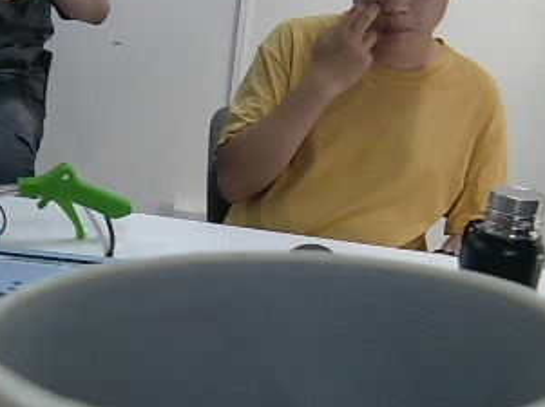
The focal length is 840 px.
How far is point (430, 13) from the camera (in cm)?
141.1
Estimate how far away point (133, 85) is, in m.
2.478
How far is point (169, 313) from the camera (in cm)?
12.3
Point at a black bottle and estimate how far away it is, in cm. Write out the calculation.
Pixel: (500, 243)
Edges: (472, 222), (540, 240)
Size in the image = sqrt((540 - 472)^2 + (240 - 222)^2) = 70 px
True size: about 5.9 cm
Depth = focal length * true size / size in the image = 840 * 5.9 / 70 = 70.8 cm
